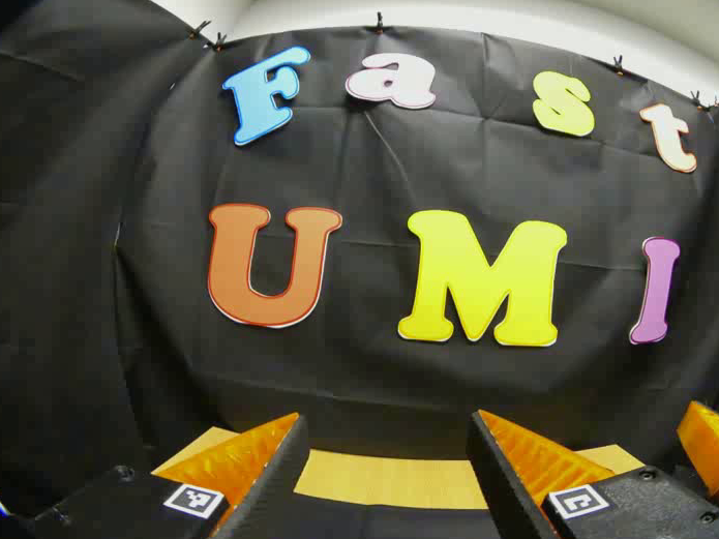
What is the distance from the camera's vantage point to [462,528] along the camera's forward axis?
1.206 feet

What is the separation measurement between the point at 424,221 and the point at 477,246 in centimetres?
13.5

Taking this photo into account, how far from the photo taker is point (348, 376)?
705mm

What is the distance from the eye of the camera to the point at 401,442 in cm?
68.7

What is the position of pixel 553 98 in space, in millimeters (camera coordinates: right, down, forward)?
(566, -609, 755)

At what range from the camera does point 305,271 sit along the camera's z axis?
739mm

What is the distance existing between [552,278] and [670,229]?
20.89 inches

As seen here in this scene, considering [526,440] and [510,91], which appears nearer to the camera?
[526,440]

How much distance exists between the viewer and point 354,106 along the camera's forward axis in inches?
31.09

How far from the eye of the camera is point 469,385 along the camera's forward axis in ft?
2.197

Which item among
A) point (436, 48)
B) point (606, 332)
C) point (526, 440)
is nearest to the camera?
point (526, 440)

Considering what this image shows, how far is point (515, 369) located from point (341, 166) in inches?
26.96

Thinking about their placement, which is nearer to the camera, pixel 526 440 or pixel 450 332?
pixel 526 440

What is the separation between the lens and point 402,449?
68.6 cm

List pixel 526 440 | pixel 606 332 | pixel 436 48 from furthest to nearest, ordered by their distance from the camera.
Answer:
pixel 436 48
pixel 606 332
pixel 526 440

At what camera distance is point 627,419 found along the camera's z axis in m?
0.622

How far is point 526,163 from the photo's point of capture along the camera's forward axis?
0.733 meters

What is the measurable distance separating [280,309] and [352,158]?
439 millimetres

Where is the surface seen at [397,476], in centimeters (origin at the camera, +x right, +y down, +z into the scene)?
(7.0, 51.8, 59.6)

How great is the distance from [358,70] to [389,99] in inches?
6.45

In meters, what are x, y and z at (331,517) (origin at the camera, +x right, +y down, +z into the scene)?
(-0.067, 0.487, 0.423)

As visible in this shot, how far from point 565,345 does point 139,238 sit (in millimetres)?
1154
